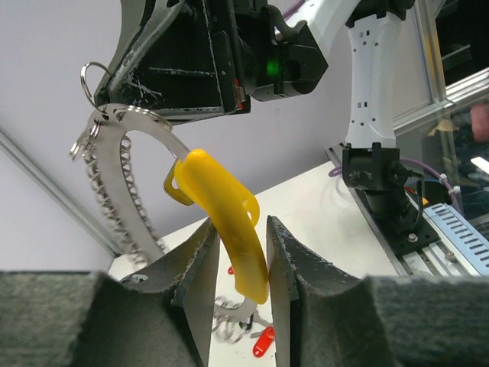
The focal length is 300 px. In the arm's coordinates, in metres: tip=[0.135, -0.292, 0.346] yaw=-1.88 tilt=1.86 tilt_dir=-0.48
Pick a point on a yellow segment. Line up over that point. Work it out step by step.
Yellow segment: pixel (225, 210)
Going straight down, the gripper lands: below the image
Offset right in the image: about 0.006 m
Offset up in the image: about -0.024 m, after correcting for the viewing angle (in raw pixels, the point is above the landing spot)
Image right, in the arm's axes = (cos(yaw), sin(yaw)) = (cos(-1.88), sin(-1.88)) = (-0.304, -0.953)
Image up, in the arm's axes = (-sin(yaw), cos(yaw)) = (0.953, -0.304)
Move = offset right * image right + offset up * image up = 0.006 * (-0.304, -0.953) + (-0.024) * (0.953, -0.304) = (-0.025, 0.002) m
New position = tip + move = (0.135, -0.292) + (-0.025, 0.002) = (0.110, -0.290) m
Distance to move = sqrt((-0.025)^2 + 0.002^2) = 0.025 m
Lined up to begin with (within 0.02 m)? 0.025 >= 0.02, so no
